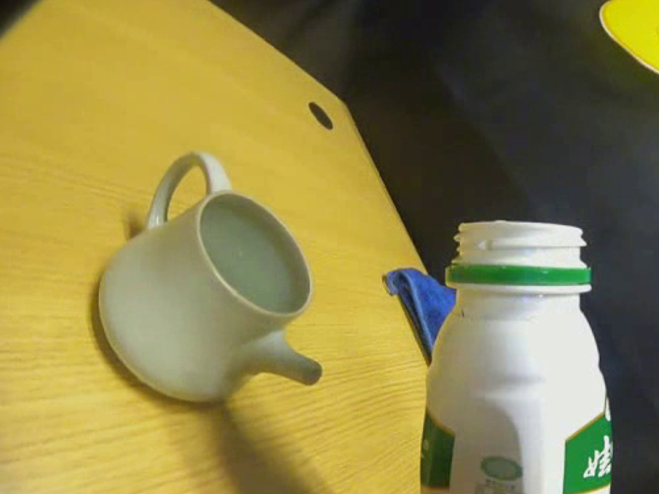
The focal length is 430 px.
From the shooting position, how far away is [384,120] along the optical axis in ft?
2.192

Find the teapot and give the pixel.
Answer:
[206,298]

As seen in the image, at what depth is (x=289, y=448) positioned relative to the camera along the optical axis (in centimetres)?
20.7

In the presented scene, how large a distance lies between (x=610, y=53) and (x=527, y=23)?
159mm

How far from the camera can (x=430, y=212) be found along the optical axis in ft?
1.901

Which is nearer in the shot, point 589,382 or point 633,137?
point 589,382

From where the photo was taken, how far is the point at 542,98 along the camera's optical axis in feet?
1.677

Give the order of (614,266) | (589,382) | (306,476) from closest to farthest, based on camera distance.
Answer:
1. (589,382)
2. (306,476)
3. (614,266)

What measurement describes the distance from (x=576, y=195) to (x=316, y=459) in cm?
44.7

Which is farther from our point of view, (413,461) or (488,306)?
(413,461)

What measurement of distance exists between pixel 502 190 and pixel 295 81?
0.414 m

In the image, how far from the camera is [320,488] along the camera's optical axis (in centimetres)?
19.8

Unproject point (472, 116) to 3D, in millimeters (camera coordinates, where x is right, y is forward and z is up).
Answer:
(188, 571, 224)

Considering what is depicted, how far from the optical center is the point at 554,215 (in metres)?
0.465

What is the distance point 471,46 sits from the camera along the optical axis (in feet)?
1.987

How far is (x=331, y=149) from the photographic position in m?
0.588

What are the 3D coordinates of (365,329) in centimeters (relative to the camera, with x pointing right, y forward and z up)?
(3.1, 36.3, -8.2)

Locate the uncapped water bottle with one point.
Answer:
(513, 443)

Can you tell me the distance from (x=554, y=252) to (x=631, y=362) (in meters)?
0.429
